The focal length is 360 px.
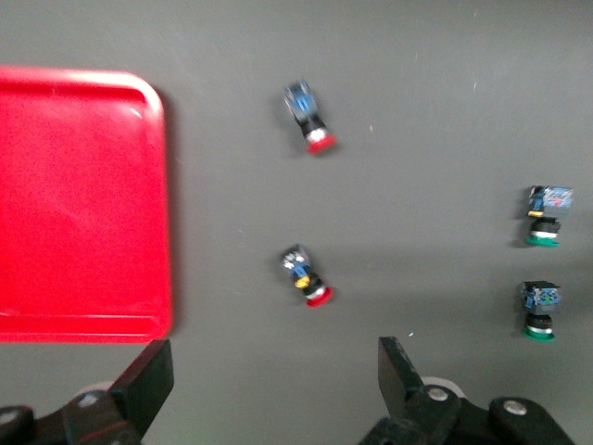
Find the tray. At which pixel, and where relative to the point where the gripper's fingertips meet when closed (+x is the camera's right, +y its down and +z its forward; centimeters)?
(79, 203), offset (-26.8, -9.1, 28.6)

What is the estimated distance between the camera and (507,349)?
0.51 metres

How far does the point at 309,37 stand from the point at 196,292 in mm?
352

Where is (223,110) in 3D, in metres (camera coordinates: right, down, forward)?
(-0.092, -0.141, 0.437)

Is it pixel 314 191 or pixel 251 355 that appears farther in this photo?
pixel 251 355

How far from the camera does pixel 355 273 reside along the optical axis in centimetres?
48.4

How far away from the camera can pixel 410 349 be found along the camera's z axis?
50.8 centimetres

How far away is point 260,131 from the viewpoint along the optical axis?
44.4 cm

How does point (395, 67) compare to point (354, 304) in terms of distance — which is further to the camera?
point (354, 304)

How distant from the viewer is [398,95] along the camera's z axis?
1.450ft

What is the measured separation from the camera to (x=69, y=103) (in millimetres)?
427

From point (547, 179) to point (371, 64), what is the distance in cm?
27.6

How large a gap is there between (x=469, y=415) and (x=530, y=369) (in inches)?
20.98

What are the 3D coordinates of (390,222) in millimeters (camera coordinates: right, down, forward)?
(120, -6, 472)

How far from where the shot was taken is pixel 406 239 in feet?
1.57

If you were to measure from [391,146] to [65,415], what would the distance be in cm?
42.7

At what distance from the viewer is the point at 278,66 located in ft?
1.41
